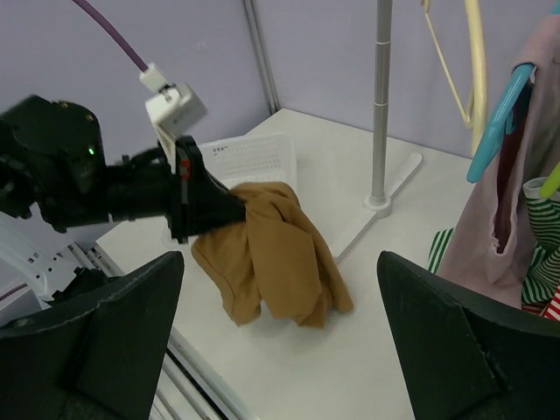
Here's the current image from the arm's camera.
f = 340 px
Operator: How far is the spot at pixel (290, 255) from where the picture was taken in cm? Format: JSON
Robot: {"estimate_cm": 42.5}
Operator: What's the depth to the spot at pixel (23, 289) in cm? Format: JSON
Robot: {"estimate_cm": 77.5}
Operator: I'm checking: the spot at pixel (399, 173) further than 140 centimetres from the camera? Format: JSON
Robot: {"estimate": false}
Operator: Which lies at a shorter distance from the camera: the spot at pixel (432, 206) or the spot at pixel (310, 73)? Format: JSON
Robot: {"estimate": "spot at pixel (432, 206)"}
